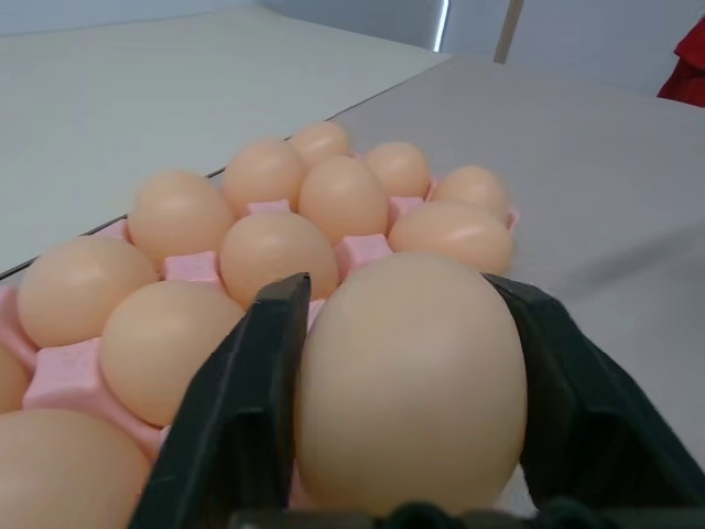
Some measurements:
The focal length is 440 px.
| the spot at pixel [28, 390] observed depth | 4 in |
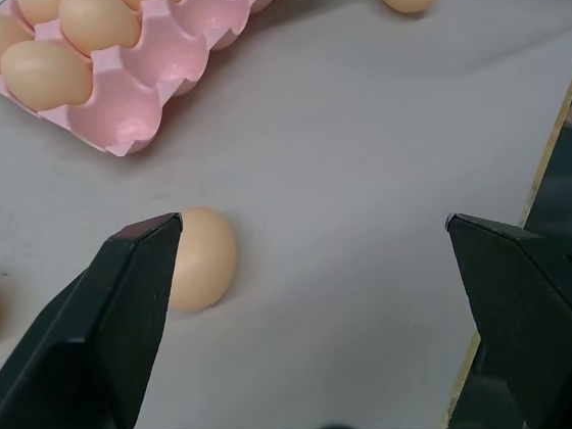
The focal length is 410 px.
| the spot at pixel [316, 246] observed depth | 8 in |
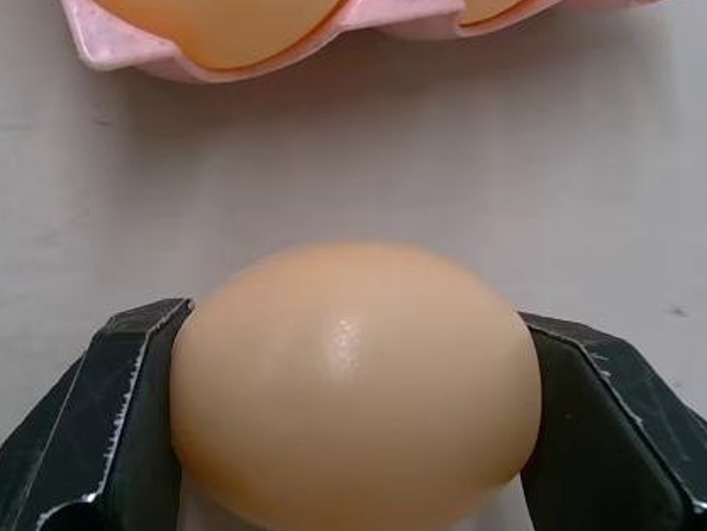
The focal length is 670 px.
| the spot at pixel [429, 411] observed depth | 3 in |
